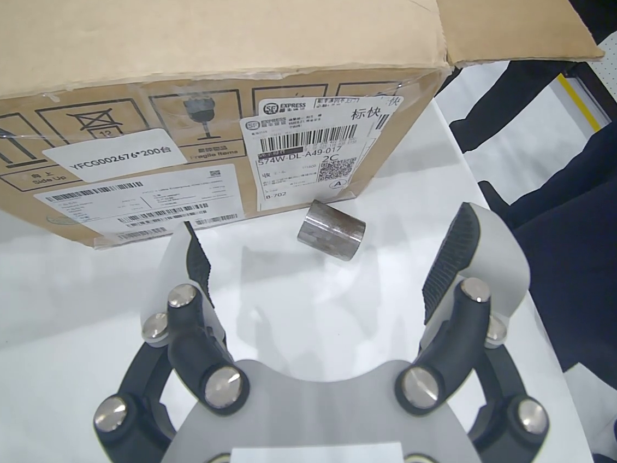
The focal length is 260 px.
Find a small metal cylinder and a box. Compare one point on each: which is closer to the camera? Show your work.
Small metal cylinder: at (328, 230), depth: about 20.9 cm
Box: at (207, 66), depth: about 8.8 cm
Comparison: 8.8 < 20.9
Closer: box
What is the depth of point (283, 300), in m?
0.21
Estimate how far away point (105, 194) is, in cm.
13.4
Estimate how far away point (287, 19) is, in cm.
9.9
